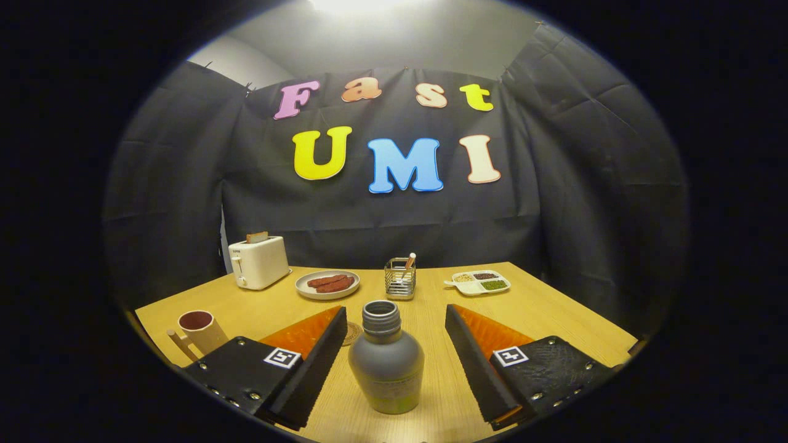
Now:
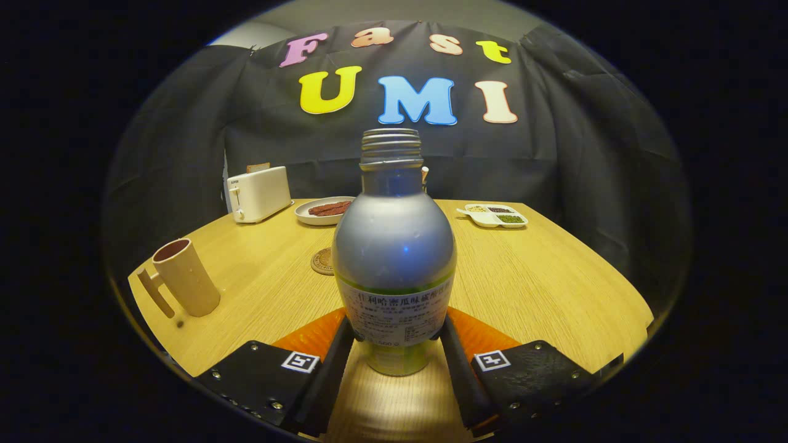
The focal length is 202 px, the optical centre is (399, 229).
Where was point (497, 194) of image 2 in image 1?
[484, 256]
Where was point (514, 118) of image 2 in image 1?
[498, 175]
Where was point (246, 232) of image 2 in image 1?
[250, 298]
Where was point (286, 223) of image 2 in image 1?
[287, 293]
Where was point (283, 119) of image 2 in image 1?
[278, 182]
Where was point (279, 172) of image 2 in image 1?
[278, 243]
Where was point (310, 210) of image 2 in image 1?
[309, 283]
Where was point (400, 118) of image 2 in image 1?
[389, 186]
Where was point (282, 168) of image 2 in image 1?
[279, 239]
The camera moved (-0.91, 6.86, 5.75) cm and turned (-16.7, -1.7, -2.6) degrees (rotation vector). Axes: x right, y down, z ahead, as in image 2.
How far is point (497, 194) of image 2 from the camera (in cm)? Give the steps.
In image 1: (484, 256)
Lens distortion: too large to triangulate
Depth by eye ~ 76.6 cm
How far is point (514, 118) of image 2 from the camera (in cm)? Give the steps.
In image 1: (498, 175)
Lens distortion: too large to triangulate
Depth by eye ~ 63.6 cm
